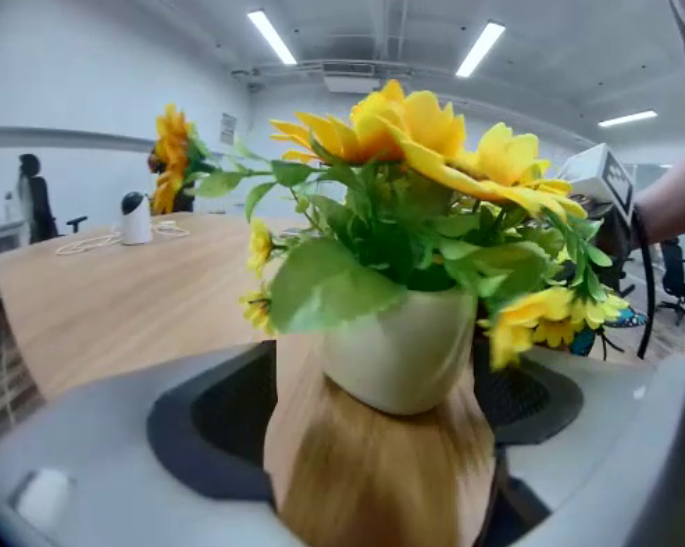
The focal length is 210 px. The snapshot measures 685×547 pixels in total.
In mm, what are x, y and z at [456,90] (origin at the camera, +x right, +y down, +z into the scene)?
(1946, -3244, 2519)

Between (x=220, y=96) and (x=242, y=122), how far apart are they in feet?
2.618

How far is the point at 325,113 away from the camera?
3304mm

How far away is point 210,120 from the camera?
265.8 cm

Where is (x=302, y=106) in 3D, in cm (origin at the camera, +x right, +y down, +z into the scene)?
(-90.2, -318.7, 331.8)

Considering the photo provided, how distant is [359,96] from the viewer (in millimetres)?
3092

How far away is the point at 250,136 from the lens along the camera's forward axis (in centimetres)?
367.4

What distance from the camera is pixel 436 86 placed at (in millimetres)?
2564

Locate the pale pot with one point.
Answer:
(400, 347)

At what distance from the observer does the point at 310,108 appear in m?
3.314

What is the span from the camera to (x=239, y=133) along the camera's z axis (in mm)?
3456

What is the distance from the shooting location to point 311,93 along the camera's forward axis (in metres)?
3.202
